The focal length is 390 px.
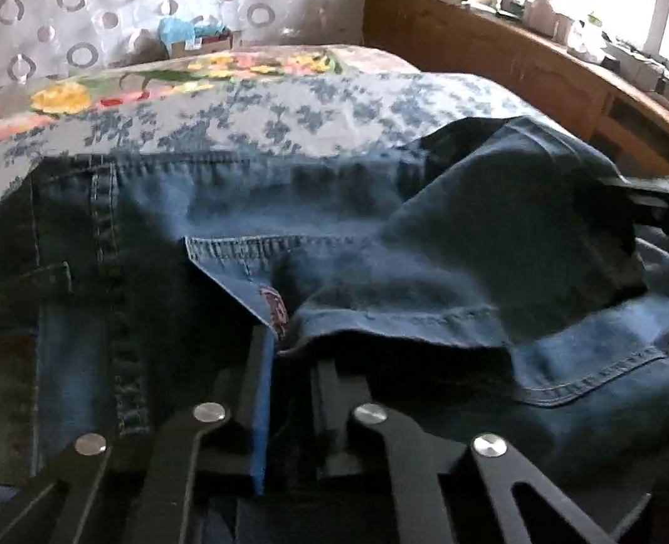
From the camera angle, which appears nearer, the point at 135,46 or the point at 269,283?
the point at 269,283

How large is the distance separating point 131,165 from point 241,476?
161 millimetres

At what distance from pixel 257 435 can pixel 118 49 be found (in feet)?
6.685

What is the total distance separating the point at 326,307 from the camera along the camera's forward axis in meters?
0.121

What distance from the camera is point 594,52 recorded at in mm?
1120

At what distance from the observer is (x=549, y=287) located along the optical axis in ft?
0.466

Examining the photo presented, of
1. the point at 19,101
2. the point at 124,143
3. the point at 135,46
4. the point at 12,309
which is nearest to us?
the point at 12,309

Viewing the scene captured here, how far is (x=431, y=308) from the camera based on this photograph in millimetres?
129

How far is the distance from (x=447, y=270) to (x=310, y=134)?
214 mm

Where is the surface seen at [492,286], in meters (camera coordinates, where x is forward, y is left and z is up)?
(0.142, -0.061, -0.006)

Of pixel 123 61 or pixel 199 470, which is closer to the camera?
pixel 199 470

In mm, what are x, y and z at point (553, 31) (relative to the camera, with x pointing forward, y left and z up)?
(1271, -1003, 1015)

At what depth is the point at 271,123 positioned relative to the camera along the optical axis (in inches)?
12.64

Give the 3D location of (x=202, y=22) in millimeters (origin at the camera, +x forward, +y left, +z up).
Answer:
(1571, 634, 1240)

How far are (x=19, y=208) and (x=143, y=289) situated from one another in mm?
87

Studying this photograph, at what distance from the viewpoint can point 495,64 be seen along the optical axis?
1.379 m

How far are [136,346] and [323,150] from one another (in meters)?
0.215

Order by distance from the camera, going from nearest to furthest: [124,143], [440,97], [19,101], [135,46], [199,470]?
[199,470], [124,143], [440,97], [19,101], [135,46]

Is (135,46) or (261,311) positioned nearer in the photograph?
(261,311)

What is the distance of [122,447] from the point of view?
0.215ft

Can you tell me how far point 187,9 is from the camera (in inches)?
58.65

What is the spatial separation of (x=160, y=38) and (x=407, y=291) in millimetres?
1928

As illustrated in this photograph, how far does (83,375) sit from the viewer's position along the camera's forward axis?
124 mm
